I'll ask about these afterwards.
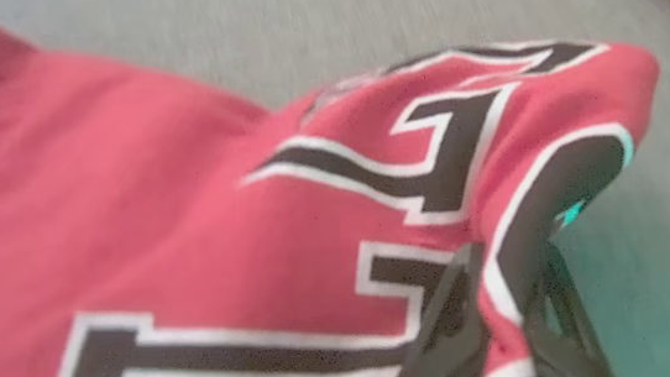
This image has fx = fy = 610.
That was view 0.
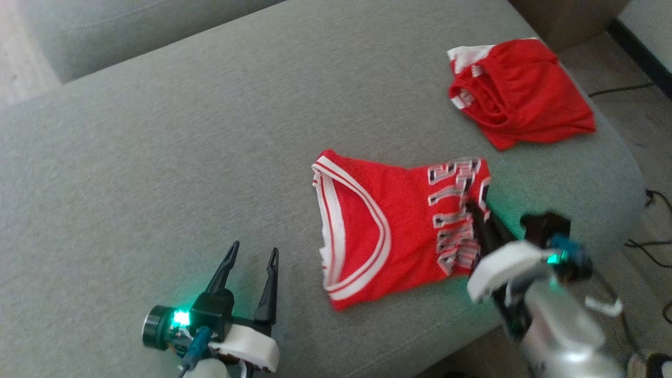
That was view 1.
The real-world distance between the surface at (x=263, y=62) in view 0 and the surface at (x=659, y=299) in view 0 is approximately 137 mm.
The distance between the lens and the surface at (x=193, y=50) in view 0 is 216 mm.
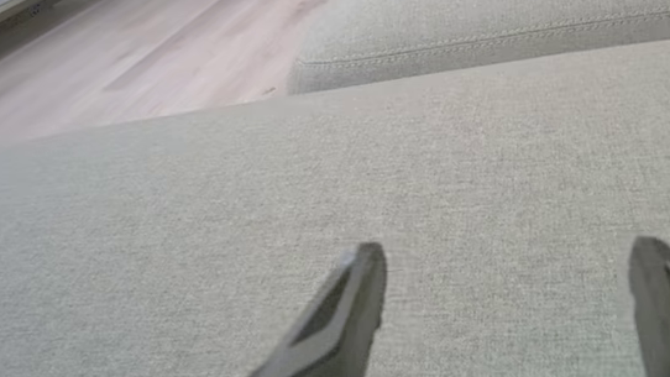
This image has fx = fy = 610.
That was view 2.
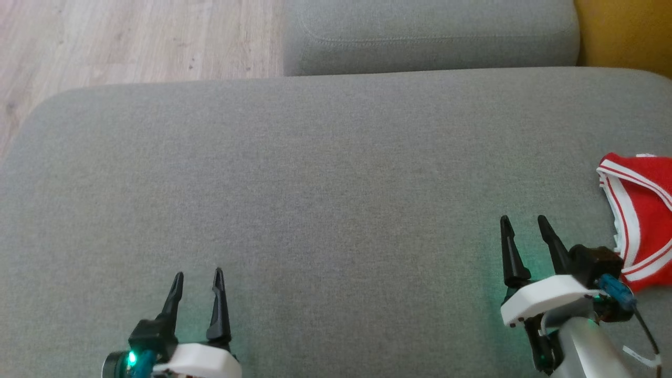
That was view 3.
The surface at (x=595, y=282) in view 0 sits 125 mm from the camera.
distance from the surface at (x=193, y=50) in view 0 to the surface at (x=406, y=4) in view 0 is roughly 70 mm
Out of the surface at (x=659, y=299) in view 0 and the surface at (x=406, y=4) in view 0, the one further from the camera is the surface at (x=406, y=4) in view 0.
